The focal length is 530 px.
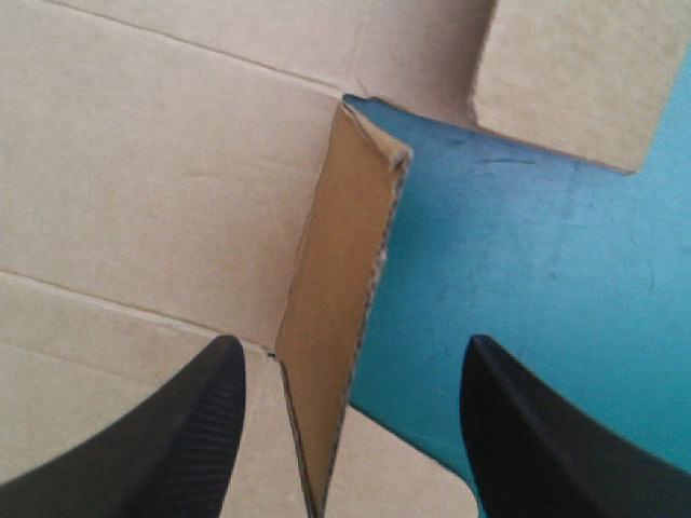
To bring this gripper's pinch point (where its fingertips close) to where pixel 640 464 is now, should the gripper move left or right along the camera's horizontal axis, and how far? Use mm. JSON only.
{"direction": "right", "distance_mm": 38}

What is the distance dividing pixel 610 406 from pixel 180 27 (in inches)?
8.23

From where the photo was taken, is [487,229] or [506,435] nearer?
[506,435]

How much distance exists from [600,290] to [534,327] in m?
0.03

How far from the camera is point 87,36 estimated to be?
184 millimetres

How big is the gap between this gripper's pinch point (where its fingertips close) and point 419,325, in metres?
0.08

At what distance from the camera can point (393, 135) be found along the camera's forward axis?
0.19 m

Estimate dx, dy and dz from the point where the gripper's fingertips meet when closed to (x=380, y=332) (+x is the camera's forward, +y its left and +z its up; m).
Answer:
(0.081, -0.012, -0.006)

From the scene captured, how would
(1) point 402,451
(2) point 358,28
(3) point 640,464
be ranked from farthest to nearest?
(1) point 402,451
(2) point 358,28
(3) point 640,464

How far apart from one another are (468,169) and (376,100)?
40mm

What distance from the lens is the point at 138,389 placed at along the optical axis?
21.3cm

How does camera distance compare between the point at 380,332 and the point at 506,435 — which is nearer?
the point at 506,435

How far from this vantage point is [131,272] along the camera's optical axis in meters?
0.20

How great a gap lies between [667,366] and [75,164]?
23.0 centimetres

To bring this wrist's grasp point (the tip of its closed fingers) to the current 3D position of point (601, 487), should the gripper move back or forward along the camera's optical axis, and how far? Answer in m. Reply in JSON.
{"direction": "back", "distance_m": 0.057}

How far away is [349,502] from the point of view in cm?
22.0

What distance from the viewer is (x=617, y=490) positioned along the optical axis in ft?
0.21

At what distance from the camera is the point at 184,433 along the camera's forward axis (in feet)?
0.27

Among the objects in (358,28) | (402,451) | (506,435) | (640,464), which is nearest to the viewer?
(640,464)

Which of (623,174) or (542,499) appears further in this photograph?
(623,174)

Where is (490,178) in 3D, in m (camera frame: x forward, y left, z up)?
(0.188, -0.052, 0.020)

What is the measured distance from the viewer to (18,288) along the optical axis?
0.20m

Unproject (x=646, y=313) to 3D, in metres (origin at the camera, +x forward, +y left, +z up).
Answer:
(0.197, -0.110, -0.029)

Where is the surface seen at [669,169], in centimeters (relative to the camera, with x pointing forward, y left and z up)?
(18.6, -11.2, 2.2)

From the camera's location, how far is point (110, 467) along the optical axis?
0.230ft

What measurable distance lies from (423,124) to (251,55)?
0.209ft
